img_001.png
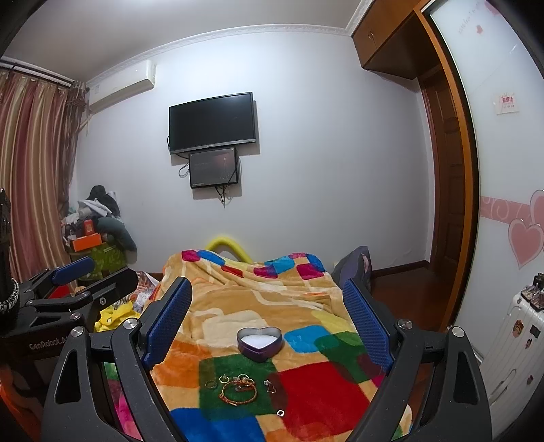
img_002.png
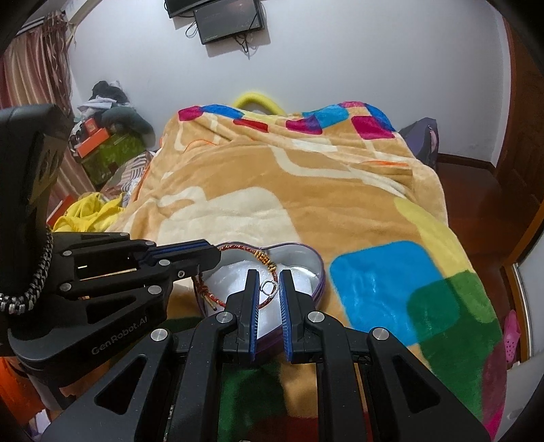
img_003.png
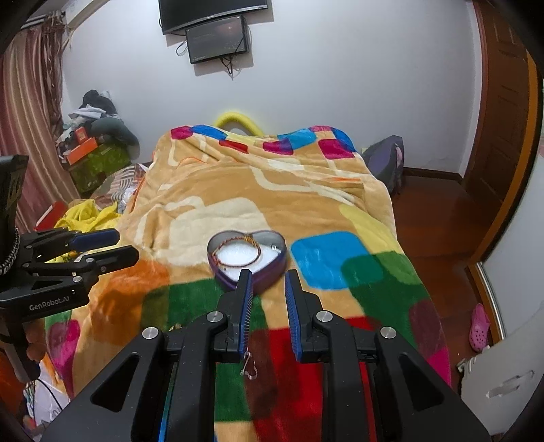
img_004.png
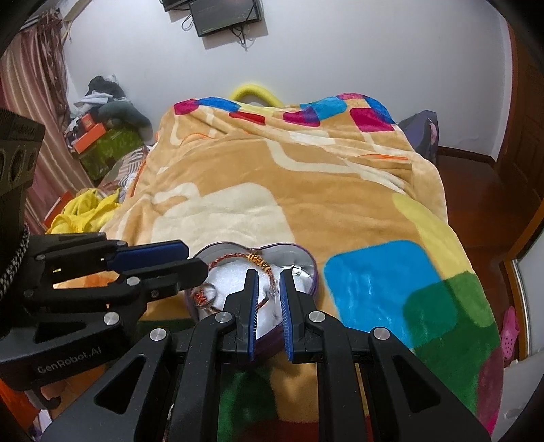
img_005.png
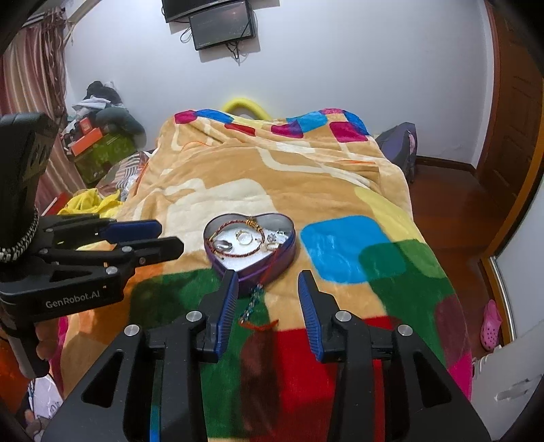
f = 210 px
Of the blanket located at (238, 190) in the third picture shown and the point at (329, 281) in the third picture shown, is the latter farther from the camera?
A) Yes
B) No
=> B) No
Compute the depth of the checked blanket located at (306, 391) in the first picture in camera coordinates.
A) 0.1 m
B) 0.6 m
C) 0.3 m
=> C) 0.3 m
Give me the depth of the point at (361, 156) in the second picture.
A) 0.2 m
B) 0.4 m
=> B) 0.4 m
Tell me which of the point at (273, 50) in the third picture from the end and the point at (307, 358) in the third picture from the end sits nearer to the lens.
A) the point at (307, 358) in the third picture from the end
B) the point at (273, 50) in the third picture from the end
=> A) the point at (307, 358) in the third picture from the end
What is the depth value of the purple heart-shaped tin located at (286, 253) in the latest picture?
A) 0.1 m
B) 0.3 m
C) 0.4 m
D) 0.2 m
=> D) 0.2 m
